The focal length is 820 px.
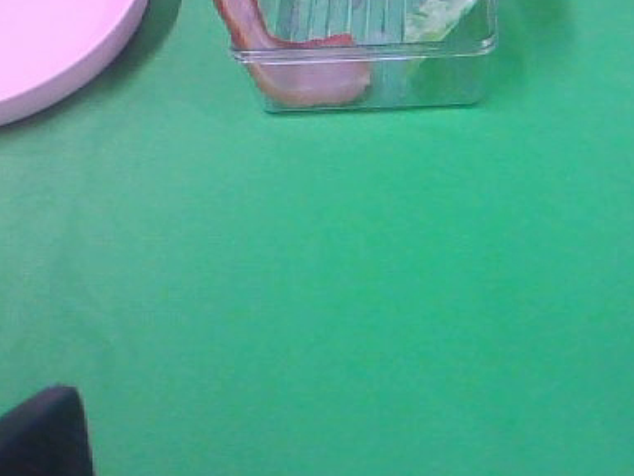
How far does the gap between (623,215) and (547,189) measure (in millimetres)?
38

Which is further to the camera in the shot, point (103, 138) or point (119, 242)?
point (103, 138)

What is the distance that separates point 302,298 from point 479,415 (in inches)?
3.79

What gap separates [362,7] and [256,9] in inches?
3.06

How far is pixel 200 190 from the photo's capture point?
424 mm

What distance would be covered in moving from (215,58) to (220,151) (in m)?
0.07

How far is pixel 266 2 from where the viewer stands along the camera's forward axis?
0.48 m

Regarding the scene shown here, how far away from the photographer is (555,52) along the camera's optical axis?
43.8 centimetres

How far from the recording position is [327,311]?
374mm

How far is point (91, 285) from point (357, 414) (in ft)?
0.47

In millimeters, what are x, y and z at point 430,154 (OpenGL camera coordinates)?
(57, 42, -413)

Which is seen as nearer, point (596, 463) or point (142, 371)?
point (596, 463)

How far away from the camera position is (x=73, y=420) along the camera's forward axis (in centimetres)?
11.9

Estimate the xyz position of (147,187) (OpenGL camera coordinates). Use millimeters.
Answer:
(-85, 26, -430)

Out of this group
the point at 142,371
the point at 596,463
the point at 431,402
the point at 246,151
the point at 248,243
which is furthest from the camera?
the point at 246,151

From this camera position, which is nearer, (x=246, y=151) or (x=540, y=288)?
(x=540, y=288)

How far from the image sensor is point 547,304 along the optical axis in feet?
1.17

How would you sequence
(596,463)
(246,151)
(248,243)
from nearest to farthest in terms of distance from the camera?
1. (596,463)
2. (248,243)
3. (246,151)

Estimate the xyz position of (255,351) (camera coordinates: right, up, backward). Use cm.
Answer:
(-2.7, -5.0, -36.9)

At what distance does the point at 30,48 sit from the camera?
489 mm

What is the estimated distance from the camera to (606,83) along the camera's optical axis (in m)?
0.42

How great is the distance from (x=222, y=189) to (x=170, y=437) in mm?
127

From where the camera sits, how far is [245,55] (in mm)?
403
